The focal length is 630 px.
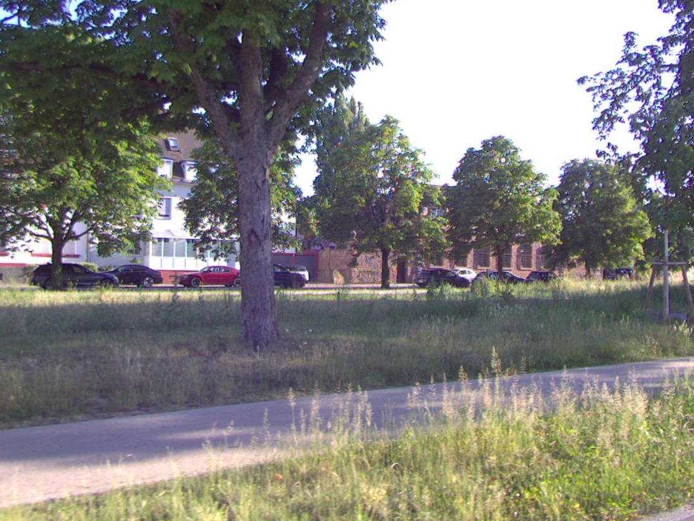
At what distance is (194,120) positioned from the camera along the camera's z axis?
12.8m

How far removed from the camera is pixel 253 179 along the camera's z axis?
8582 millimetres

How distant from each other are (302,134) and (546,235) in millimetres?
34837

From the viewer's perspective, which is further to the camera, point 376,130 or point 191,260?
point 191,260

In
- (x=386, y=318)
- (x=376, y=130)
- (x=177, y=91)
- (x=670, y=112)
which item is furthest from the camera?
(x=376, y=130)

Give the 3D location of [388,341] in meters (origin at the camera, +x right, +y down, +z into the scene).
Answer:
(0.57, 1.09, 8.78)

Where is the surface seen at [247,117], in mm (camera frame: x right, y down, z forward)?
(-1365, -1885, 8522)

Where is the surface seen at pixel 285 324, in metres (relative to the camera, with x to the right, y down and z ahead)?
(-0.94, 0.94, 9.53)

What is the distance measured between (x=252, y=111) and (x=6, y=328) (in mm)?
4640

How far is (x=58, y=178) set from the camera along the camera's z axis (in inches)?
1042

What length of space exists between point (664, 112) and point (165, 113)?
1116cm

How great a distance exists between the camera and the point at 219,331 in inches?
341

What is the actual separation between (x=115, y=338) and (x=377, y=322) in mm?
4384

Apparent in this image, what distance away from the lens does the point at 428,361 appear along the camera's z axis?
315 inches

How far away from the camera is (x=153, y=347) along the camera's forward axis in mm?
7306

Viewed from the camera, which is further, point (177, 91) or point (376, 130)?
point (376, 130)

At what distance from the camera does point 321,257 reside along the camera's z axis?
57875mm

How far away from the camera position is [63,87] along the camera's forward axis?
8.86m

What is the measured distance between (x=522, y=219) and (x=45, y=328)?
128 ft

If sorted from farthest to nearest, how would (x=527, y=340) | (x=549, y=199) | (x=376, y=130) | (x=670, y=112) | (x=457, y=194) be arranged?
(x=549, y=199) > (x=457, y=194) > (x=376, y=130) > (x=670, y=112) > (x=527, y=340)

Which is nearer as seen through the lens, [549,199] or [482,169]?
[482,169]

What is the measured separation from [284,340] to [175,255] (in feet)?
130

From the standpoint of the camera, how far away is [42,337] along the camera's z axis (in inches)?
297
